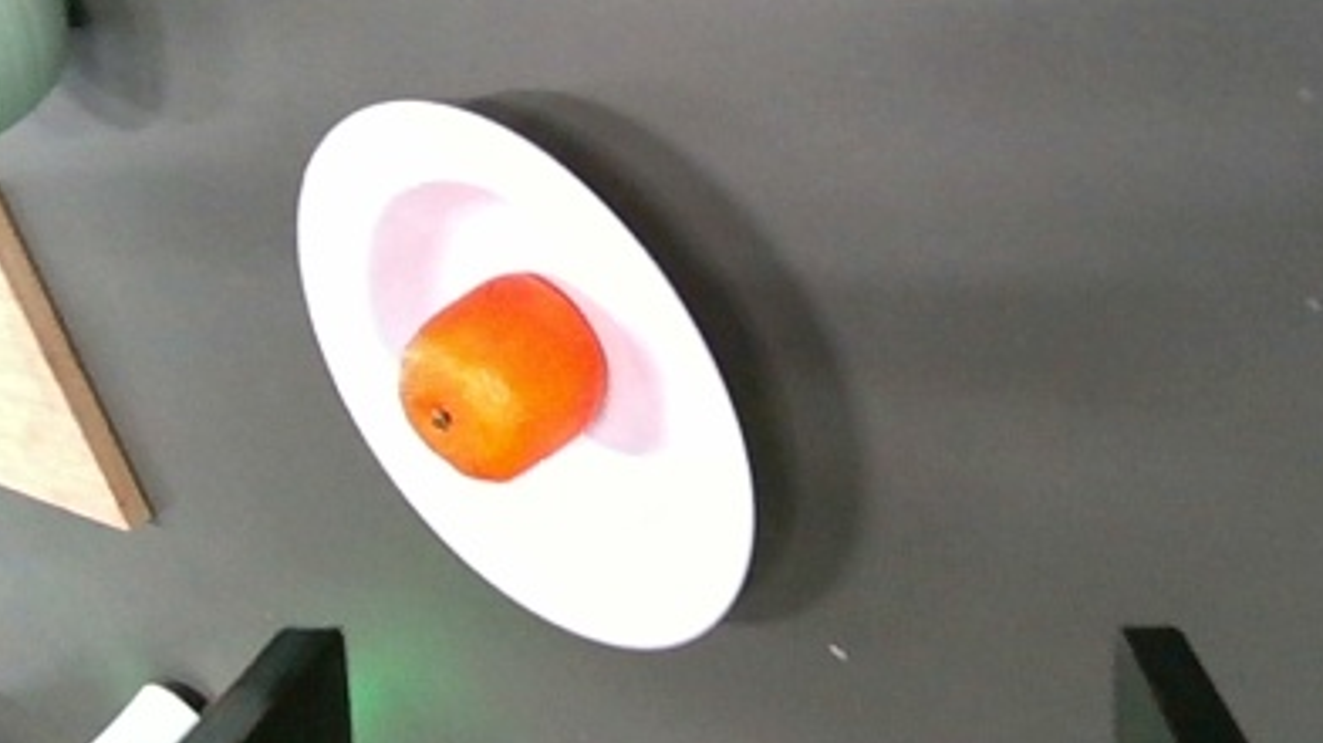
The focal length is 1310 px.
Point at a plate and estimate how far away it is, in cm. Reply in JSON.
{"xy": [622, 542], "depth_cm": 48.4}
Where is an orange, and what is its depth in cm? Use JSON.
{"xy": [501, 376], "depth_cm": 43.3}
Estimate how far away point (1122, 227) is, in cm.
33.2
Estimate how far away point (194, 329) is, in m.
0.678
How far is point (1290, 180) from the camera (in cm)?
30.1
